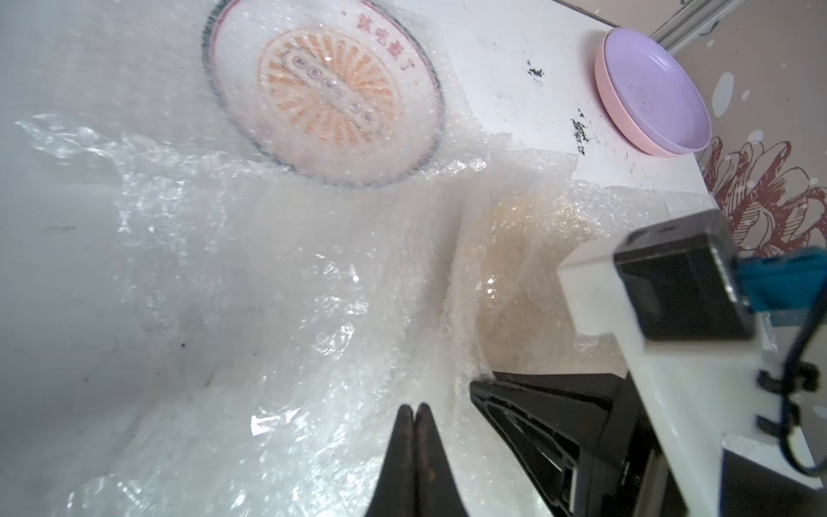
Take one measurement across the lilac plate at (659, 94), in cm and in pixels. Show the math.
Real span ~ 19.7 cm
Opposite edges: (615, 29), (696, 151)
Apparent span = sqrt((696 - 615)**2 + (151 - 29)**2) = 146 px
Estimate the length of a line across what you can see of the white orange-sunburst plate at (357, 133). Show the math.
Real span ~ 17.6 cm
Opposite edges: (216, 92), (441, 92)
Apparent span = 441 - 216 = 225 px
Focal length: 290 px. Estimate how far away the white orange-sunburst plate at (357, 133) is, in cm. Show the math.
Depth = focal length * real span / apparent span = 290 * 17.6 / 225 = 22.7 cm
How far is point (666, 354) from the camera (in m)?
0.090
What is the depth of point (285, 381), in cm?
17.1
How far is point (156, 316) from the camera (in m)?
0.156
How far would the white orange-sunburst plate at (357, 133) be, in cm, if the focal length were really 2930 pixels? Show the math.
Depth = focal length * real span / apparent span = 2930 * 17.6 / 225 = 229.2 cm
